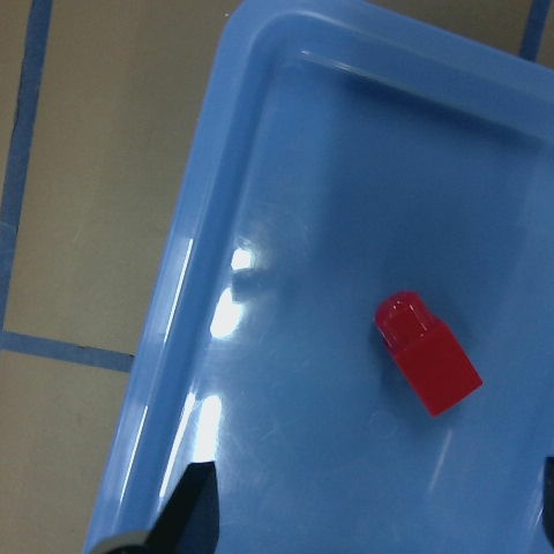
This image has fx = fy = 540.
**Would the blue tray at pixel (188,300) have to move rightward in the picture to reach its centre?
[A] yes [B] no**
[A] yes

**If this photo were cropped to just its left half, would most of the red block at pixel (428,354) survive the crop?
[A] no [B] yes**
[A] no

